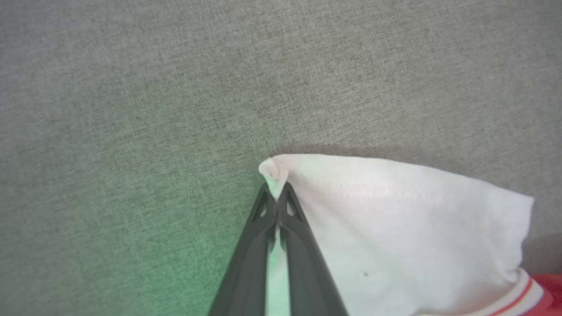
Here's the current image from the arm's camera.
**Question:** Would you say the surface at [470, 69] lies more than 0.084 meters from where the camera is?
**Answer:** Yes

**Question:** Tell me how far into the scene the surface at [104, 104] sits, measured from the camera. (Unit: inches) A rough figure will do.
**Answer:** 4

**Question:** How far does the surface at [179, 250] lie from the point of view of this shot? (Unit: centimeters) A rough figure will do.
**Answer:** 11

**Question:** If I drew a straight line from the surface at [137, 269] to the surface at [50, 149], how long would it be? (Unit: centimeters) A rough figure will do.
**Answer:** 7

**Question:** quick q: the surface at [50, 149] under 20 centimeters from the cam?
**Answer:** Yes

